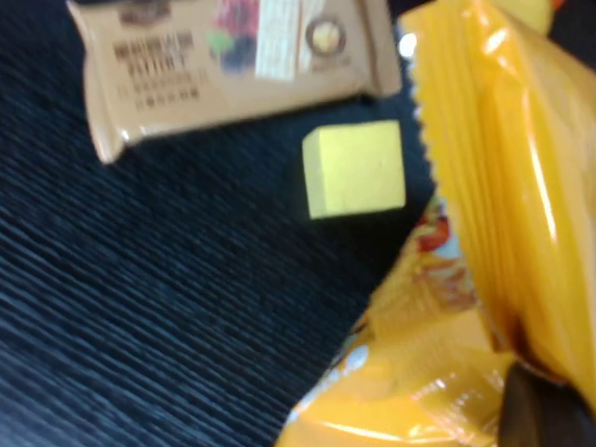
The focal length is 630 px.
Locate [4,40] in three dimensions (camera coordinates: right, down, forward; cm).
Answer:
(-12.3, -7.7, 27.0)

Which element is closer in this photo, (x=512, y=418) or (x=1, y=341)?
(x=512, y=418)

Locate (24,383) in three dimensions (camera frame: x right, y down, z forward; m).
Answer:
(-0.117, 0.069, 0.271)

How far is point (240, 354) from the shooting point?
28.9 cm

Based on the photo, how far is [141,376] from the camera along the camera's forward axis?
0.281m

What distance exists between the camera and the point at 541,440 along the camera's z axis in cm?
8.9

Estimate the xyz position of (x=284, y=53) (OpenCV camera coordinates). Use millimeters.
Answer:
(-6, -74, 280)

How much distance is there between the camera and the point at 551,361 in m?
0.103

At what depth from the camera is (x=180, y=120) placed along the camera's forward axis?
0.270m

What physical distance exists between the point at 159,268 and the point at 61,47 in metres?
0.103

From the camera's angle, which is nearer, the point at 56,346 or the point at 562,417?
the point at 562,417

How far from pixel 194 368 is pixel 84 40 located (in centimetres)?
15.0

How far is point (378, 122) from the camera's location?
277mm

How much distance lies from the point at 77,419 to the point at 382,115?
0.196 meters

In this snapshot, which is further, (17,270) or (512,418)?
(17,270)

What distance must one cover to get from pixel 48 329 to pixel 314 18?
17.8cm

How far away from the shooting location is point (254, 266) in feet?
0.957

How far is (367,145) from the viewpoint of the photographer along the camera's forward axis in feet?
0.899

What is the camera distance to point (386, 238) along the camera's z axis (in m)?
0.305

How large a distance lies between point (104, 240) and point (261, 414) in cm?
10.6

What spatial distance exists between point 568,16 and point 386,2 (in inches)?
4.00
